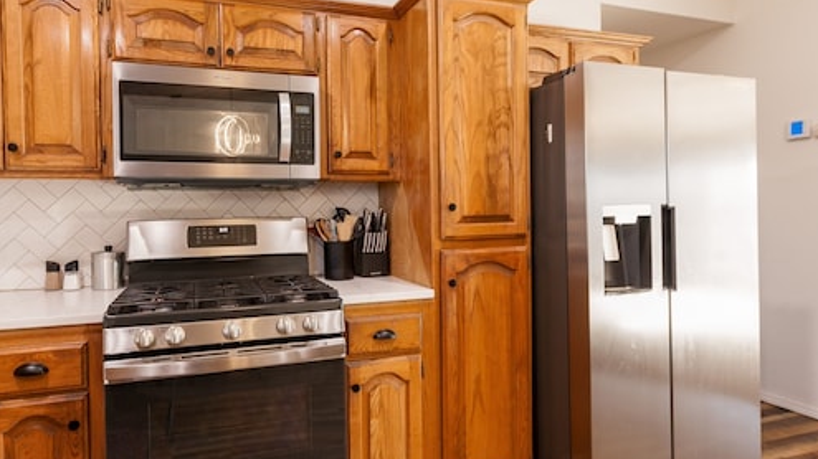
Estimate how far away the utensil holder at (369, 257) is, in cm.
248.8
